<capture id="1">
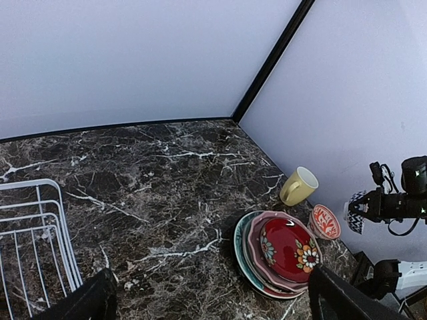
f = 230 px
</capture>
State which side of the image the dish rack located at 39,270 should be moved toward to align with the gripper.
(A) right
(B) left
(A) right
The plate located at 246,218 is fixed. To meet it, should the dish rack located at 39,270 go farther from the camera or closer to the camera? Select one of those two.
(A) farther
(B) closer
(A) farther
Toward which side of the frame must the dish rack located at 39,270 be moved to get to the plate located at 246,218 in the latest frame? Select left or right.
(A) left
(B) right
(B) right
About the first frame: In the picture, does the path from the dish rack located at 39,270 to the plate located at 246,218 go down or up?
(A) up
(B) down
(A) up
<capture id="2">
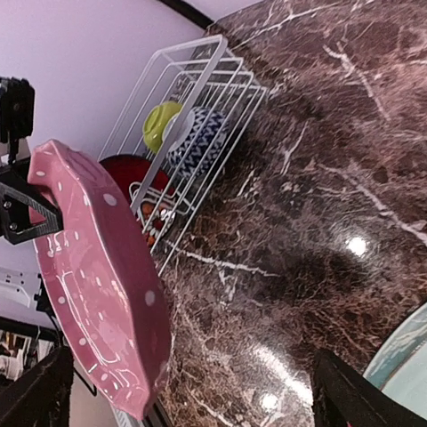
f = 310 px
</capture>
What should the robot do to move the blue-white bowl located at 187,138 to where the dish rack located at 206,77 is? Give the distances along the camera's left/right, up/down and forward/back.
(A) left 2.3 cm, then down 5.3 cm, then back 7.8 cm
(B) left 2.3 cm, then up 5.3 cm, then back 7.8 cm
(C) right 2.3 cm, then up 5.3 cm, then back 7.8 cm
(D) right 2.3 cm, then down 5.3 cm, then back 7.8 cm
(C) right 2.3 cm, then up 5.3 cm, then back 7.8 cm
